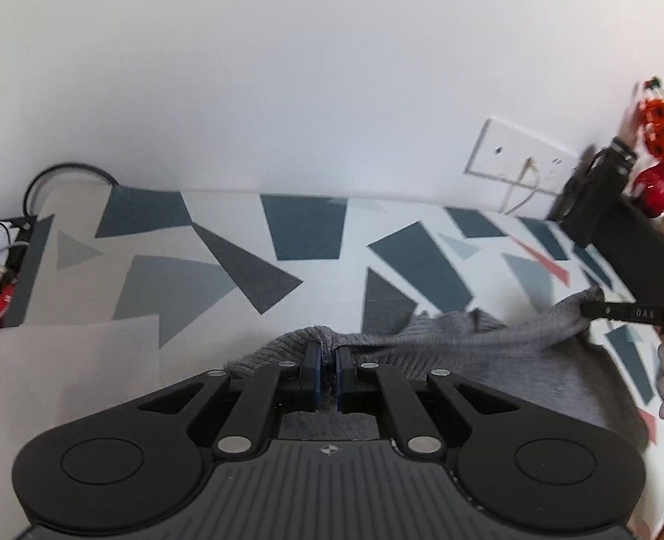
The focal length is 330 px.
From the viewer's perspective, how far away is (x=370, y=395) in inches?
3.69

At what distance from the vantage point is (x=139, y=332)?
0.213 metres

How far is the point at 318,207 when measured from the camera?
0.386 meters

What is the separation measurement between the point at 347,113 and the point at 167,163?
0.215 meters

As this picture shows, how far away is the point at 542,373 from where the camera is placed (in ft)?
0.777

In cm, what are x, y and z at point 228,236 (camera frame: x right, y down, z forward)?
(-10.3, -3.4, 31.2)

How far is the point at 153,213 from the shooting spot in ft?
1.014

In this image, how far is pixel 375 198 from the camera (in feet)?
1.457

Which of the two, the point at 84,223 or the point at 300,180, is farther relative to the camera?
the point at 300,180

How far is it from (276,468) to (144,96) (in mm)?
352

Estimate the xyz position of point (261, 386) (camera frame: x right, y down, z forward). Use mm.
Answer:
(-20, 32, 84)

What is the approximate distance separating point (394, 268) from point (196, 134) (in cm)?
25.9

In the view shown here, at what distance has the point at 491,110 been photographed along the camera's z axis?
0.384 m

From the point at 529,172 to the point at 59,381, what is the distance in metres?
0.681

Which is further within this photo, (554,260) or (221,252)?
(554,260)

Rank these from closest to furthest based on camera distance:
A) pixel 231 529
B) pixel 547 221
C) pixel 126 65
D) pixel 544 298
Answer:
pixel 231 529, pixel 126 65, pixel 544 298, pixel 547 221

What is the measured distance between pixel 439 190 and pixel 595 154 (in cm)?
43.6

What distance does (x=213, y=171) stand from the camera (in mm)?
348

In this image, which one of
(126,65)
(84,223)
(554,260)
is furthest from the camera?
(554,260)

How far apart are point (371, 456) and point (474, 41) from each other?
44.1 cm

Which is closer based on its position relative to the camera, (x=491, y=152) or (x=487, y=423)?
(x=487, y=423)

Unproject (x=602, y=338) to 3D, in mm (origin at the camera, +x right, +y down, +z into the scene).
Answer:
(391, 98, 340)

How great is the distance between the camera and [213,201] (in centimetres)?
34.6
